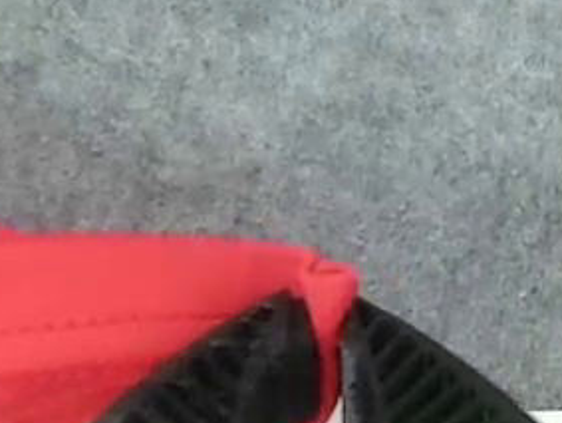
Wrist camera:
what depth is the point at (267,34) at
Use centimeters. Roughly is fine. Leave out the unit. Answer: 17
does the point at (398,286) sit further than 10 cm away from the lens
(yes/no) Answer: Yes
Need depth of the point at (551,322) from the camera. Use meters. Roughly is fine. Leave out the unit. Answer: 0.18
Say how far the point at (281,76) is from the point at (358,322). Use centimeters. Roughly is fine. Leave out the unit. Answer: 6
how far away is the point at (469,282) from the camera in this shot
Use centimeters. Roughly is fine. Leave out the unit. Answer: 18
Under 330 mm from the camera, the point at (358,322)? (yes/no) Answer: Yes
